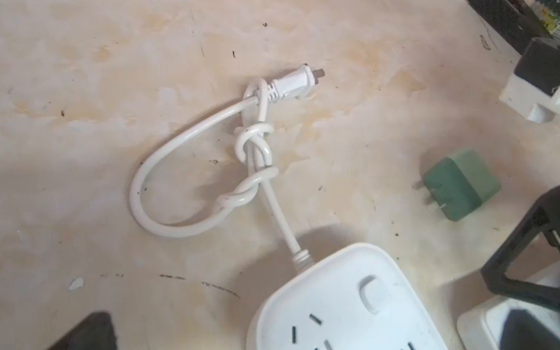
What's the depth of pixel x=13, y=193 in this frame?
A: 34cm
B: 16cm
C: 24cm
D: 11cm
C

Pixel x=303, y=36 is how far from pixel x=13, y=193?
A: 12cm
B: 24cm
B

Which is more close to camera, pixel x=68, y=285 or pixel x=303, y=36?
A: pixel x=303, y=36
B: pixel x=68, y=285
B

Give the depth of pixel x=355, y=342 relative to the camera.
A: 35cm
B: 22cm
B

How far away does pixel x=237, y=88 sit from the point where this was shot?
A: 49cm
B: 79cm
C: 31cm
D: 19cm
C

